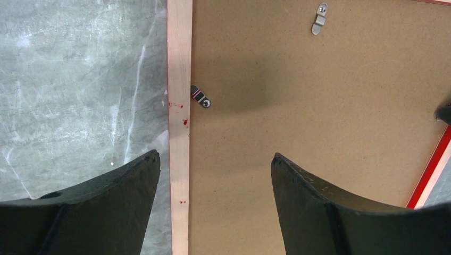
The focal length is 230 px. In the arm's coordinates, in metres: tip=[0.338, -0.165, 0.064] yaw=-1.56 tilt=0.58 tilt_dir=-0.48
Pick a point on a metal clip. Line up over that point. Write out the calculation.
Metal clip: pixel (198, 95)
Where the gripper would land: (200, 129)
Error right in the picture ≈ -0.002 m
Error up in the picture ≈ 0.029 m
Picture right, in the arm's axes = (cos(yaw), sin(yaw)) = (cos(-1.56), sin(-1.56)) = (0.011, -1.000)
Picture up, in the arm's axes = (-sin(yaw), cos(yaw)) = (1.000, 0.011)
Move = error right × picture right + error up × picture up = -0.002 × (0.011, -1.000) + 0.029 × (1.000, 0.011) = (0.029, 0.002) m
Goal = tip + move = (0.338, -0.165) + (0.029, 0.002) = (0.367, -0.163) m
Length of the move = √(0.029² + 0.002²) = 0.029 m
Lined up before the move (within 0.02 m)? 0.029 ≥ 0.02, so no
